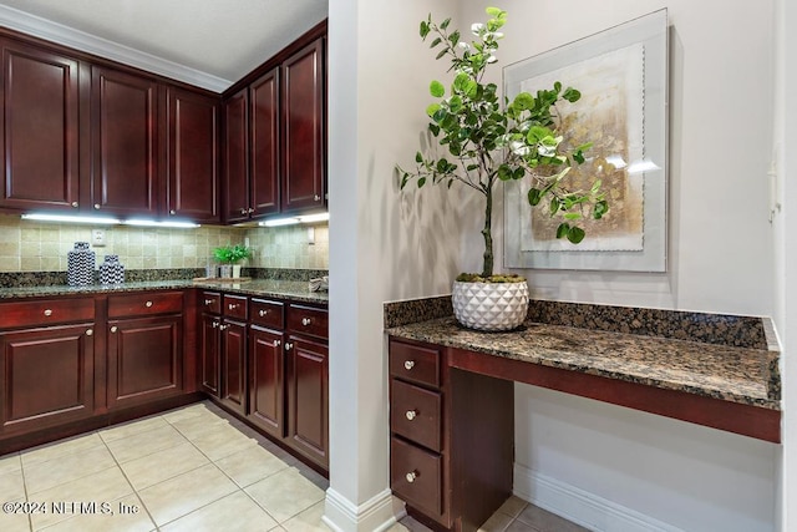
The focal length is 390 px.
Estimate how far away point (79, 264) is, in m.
2.699
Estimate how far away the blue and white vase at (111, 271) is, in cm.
282.4
